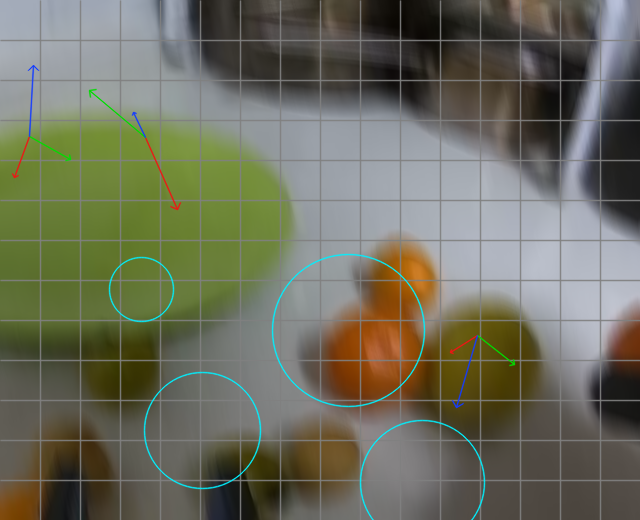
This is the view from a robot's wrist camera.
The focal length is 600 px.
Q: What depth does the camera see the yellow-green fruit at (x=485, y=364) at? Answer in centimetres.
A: 22.4
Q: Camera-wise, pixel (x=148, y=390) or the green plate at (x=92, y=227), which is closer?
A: pixel (x=148, y=390)
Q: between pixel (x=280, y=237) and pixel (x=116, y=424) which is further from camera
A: pixel (x=280, y=237)
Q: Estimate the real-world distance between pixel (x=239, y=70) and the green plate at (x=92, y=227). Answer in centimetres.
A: 27.6
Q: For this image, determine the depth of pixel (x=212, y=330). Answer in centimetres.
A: 26.7
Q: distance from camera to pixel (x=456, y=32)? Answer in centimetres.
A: 48.9
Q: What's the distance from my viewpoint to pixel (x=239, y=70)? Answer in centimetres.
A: 52.8
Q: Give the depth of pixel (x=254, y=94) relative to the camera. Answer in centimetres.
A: 52.8
